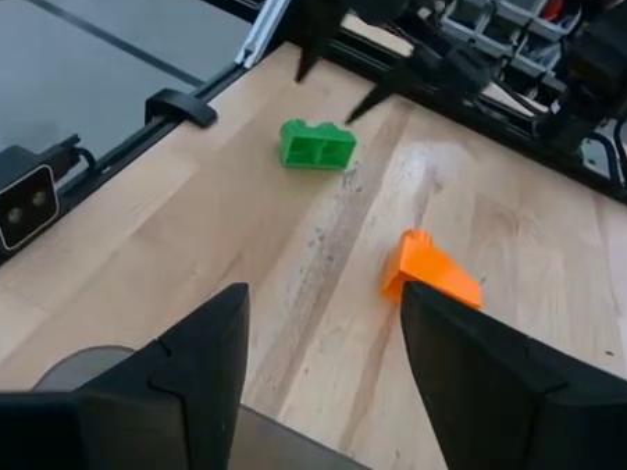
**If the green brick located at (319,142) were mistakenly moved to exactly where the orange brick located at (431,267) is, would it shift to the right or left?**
right

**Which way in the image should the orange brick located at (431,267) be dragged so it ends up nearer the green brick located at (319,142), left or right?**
left

